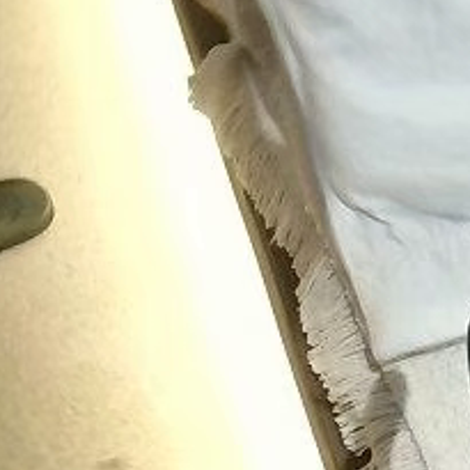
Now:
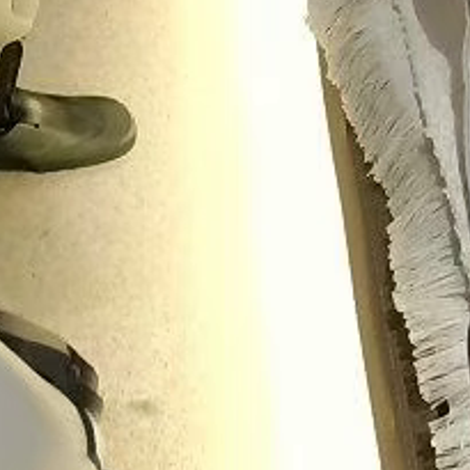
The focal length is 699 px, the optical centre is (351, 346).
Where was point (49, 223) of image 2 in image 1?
out of view
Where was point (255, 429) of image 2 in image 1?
[222, 465]
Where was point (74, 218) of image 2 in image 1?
[10, 300]
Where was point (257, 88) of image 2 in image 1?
[159, 134]
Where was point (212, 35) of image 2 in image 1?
[103, 89]
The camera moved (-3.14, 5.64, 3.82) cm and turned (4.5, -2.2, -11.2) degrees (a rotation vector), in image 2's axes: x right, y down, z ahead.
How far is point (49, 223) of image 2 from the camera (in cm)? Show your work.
Match in image 1: out of view, so can't triangulate
Depth ≈ 55.1 cm
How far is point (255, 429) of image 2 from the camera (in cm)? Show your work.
Match in image 1: (222, 465)
Lens distortion: small
With the camera's turn undone = (222, 465) rotated by (-4.5, 2.2, 11.2) degrees = (222, 496)
Parallax in y = 496 − 429 = 67 px
Pixels from centre = 496 − 346 = 150 px
Depth = (focal length × move down − pixels from centre × move ahead) / parallax = (699 × 5.64 − 150 × 3.82) / 67 = (3942.36 − 573) / 67 = 3369.36 / 67 = 50.3 cm
